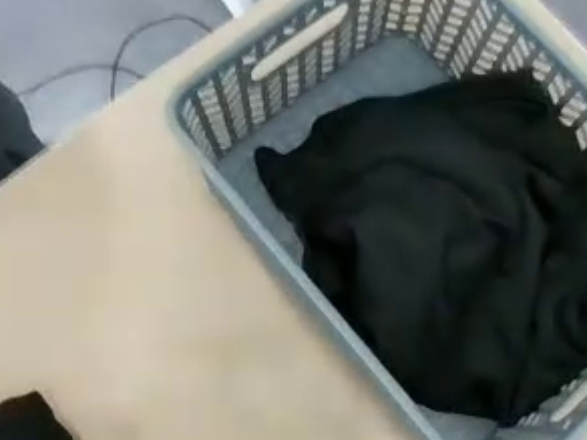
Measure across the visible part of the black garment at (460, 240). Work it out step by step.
True size: about 23.0 cm
Edges: (387, 100), (543, 401)
Apparent size = sqrt((543 - 387)^2 + (401 - 100)^2) = 339 px
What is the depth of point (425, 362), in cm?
44.8
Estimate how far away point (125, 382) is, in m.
0.500
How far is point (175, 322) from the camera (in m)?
0.510
